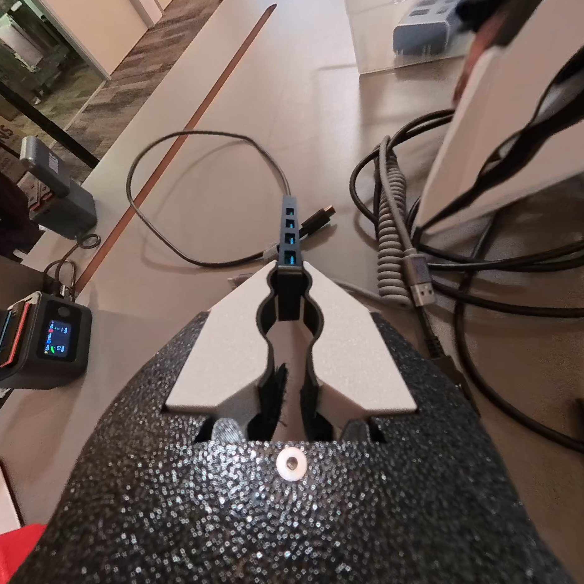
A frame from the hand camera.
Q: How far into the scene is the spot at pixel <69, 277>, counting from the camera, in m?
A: 0.306 m.
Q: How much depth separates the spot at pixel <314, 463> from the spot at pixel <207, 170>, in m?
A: 0.244 m.
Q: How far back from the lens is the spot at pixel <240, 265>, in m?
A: 0.223 m.
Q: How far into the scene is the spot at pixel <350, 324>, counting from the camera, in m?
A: 0.090 m.
